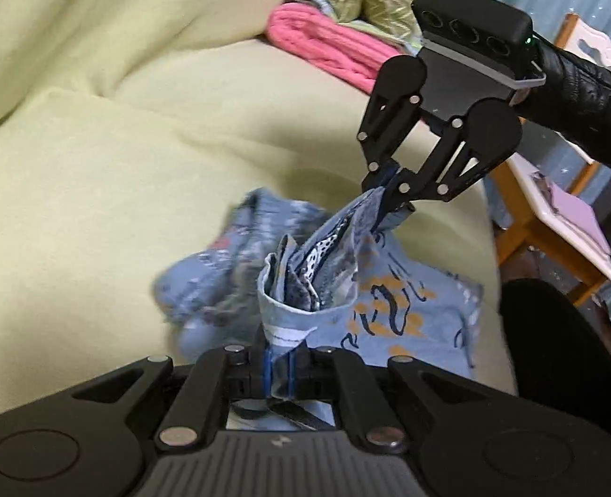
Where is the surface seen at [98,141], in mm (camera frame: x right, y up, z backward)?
(-194, 103, -283)

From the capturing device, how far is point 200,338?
18.1 cm

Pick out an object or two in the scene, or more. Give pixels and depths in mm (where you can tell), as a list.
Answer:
- pink cloth [329, 47]: 595 mm
- blue printed garment [400, 307]
- sofa [70, 179]: 241 mm
- sleeve [589, 99]

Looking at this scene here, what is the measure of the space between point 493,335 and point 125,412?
0.360m

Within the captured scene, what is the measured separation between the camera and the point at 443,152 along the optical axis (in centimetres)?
22.5

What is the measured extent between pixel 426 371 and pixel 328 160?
0.349 m

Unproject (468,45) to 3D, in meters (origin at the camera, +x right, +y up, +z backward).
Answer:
(0.116, 0.142, -0.200)

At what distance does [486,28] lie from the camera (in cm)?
16.6

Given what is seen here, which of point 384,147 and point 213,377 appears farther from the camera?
point 384,147

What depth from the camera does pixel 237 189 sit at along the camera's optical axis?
31.3cm

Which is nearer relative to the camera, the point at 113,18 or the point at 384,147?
the point at 384,147

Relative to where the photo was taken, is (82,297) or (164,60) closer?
(82,297)

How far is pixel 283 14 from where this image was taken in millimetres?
574

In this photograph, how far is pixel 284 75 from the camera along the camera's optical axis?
525 millimetres

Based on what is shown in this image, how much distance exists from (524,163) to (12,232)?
1.086 meters

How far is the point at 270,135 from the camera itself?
15.61 inches

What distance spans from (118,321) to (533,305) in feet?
1.505

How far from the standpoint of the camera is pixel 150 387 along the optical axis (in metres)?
0.075
